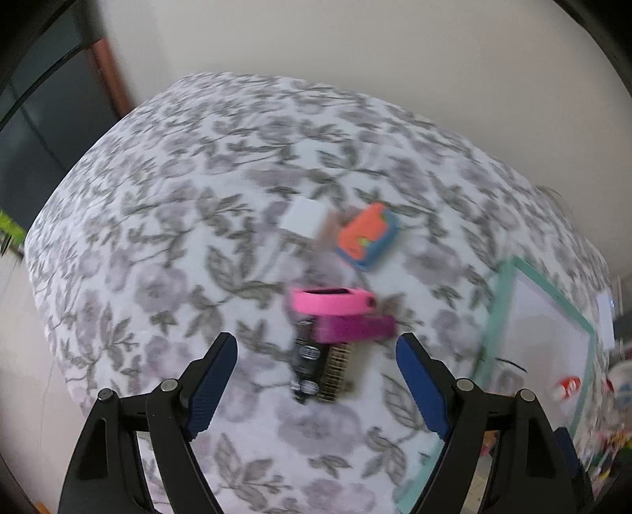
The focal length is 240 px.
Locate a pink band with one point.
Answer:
(332, 303)

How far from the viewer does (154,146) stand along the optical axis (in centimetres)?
33.2

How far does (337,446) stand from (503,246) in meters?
0.303

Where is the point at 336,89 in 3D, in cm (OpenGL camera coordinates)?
(4.4, 36.7, -38.8)

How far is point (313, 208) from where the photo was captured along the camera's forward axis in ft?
0.763

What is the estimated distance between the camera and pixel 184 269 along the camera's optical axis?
0.769ft

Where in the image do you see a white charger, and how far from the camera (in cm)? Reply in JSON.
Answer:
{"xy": [306, 218], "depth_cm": 22.9}

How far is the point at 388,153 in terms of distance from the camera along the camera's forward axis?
30.4 centimetres

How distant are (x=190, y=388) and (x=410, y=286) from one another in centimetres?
21.2

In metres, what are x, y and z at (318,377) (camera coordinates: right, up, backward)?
(0.002, -0.079, -0.171)

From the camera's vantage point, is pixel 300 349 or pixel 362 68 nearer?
pixel 300 349

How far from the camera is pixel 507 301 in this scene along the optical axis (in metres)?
0.216

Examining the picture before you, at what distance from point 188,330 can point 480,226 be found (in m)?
0.358

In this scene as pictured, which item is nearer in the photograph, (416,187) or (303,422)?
(303,422)

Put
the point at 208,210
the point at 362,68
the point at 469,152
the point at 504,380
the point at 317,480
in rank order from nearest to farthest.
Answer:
the point at 317,480
the point at 504,380
the point at 208,210
the point at 469,152
the point at 362,68

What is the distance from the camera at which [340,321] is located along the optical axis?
173mm

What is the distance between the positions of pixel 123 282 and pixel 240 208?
0.174 metres

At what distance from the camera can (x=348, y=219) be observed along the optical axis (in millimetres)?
259

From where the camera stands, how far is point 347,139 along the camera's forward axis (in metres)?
0.315
